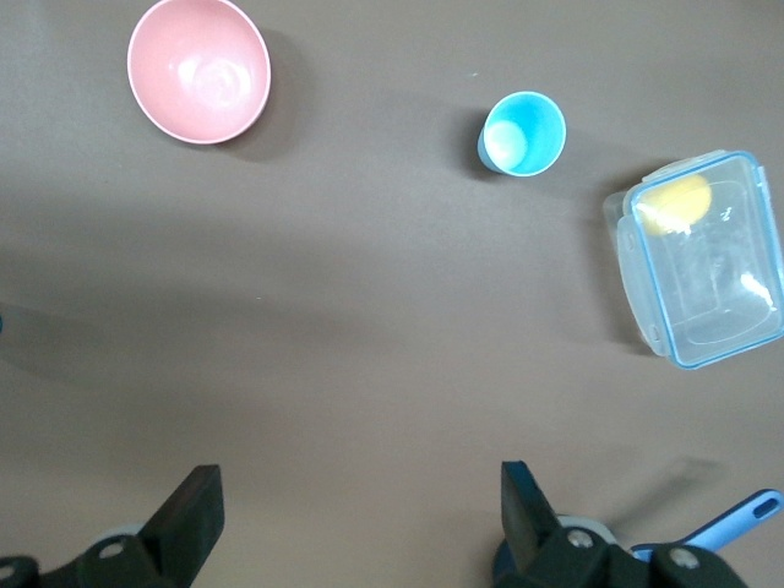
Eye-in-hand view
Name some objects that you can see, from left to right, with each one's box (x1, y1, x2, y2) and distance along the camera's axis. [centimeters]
pink bowl: [127, 0, 271, 145]; 48.4 cm
blue cup: [478, 92, 566, 176]; 50.7 cm
clear plastic container: [604, 151, 784, 369]; 48.6 cm
blue handled utensil: [631, 490, 784, 562]; 49.8 cm
yellow lemon: [636, 175, 712, 235]; 47.5 cm

